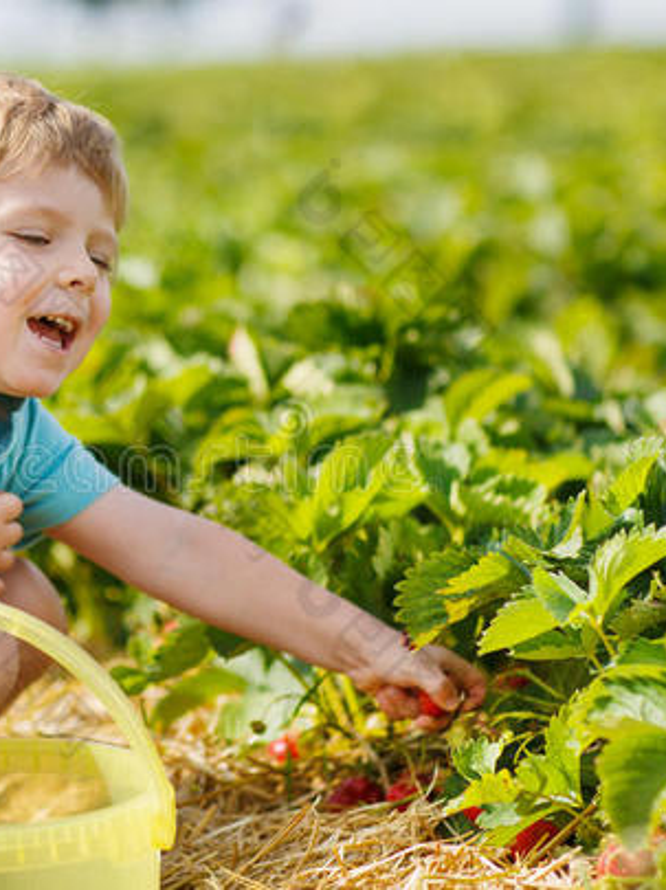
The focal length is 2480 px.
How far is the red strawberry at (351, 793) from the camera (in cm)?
140.9
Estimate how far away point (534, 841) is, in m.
1.29
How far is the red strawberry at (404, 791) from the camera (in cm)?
138.5
